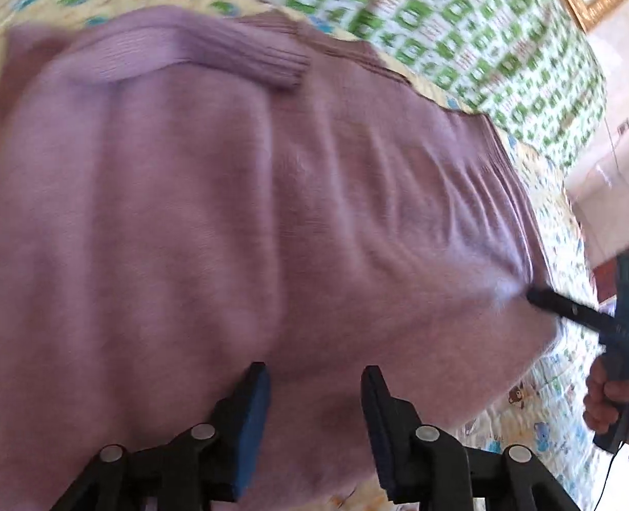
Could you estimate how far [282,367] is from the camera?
0.124m

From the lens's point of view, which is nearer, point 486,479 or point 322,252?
point 486,479

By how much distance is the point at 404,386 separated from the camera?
0.145m

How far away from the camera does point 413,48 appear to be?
0.332 meters

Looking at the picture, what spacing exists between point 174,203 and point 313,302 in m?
0.074

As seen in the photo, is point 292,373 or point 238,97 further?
point 238,97

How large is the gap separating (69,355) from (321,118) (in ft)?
0.588

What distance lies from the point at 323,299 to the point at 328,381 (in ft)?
0.122

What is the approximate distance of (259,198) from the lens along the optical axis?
14.2 cm

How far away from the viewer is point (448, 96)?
38.9 centimetres

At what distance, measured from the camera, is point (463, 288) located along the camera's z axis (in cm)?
20.5

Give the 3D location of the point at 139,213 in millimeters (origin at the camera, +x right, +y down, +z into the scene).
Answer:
(-68, -18, 111)

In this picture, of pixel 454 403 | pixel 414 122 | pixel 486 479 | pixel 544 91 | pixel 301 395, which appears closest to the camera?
pixel 486 479

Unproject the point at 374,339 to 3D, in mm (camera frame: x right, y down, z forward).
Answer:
(30, 41, 150)

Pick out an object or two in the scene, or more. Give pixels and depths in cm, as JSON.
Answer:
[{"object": "cartoon-print bed quilt", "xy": [518, 435], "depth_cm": 20.8}, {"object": "mauve sweater", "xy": [219, 234], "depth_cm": 12.7}, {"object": "ribbed collar", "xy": [199, 50], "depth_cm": 14.5}]

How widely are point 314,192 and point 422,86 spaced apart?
29.7 cm

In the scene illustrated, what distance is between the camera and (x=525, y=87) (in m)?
0.420

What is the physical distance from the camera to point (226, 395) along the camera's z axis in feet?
0.341
